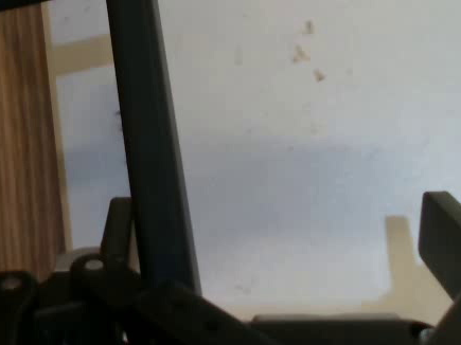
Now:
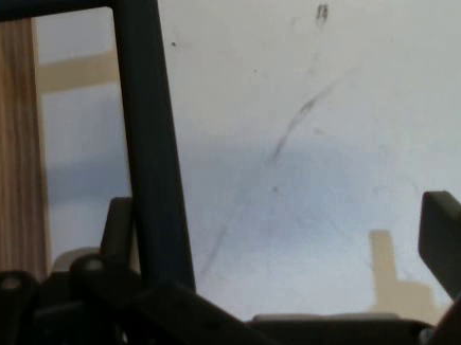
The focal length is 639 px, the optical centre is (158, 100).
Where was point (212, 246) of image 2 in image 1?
out of view
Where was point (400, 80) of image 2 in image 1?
out of view
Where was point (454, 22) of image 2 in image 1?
out of view
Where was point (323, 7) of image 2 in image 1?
out of view
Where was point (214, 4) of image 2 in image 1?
out of view
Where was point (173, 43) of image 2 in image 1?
out of view
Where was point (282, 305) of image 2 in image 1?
out of view
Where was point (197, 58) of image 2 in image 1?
out of view
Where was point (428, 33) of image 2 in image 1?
out of view
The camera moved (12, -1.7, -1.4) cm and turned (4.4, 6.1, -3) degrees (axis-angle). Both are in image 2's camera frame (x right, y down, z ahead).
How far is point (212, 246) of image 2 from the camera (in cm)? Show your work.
Match in image 1: out of view, so can't triangulate
Estimated depth ≈ 24.3 cm
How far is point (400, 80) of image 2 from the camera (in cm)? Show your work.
Match in image 1: out of view, so can't triangulate
Estimated depth ≈ 25.4 cm
